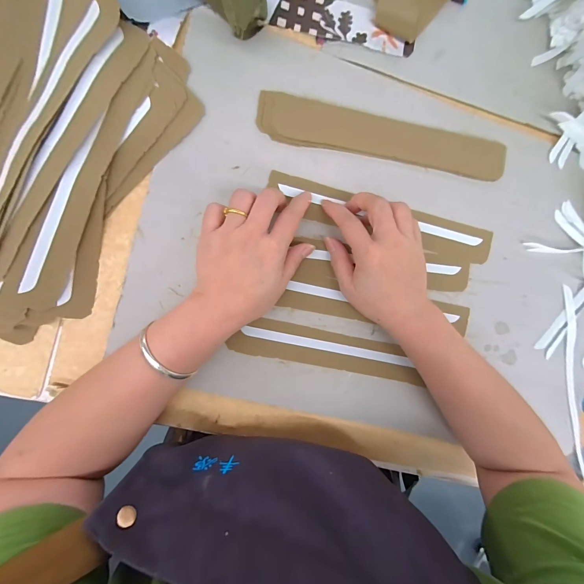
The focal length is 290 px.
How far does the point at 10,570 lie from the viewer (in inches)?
6.17

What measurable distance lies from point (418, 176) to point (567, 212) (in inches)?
7.53

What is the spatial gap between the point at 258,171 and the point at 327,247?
10.5cm

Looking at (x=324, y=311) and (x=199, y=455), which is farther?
(x=324, y=311)

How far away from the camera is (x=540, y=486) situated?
0.236 m

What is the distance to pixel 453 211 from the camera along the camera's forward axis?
337mm

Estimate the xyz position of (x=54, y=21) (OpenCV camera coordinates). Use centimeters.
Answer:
(-20.5, -23.4, 25.2)

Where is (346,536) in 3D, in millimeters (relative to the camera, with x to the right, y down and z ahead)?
(38, 167, 199)

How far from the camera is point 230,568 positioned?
0.544 ft

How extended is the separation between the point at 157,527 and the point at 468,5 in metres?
0.551

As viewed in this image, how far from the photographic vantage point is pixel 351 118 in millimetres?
302

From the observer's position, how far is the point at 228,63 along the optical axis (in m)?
0.283

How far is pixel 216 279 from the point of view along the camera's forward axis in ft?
0.802

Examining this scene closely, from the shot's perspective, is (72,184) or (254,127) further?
(254,127)

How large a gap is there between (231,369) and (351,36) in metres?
0.361

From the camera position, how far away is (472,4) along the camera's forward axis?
0.313m

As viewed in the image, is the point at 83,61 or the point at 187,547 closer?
the point at 187,547

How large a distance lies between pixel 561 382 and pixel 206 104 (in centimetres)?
51.1

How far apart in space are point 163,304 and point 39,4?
274 mm

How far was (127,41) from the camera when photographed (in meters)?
0.261

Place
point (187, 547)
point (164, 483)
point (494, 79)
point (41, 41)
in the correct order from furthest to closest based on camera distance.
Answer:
point (494, 79), point (41, 41), point (164, 483), point (187, 547)

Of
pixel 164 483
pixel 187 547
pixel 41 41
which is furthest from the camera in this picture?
pixel 41 41

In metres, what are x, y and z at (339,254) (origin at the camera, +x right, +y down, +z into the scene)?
(0.048, -0.039, 0.296)
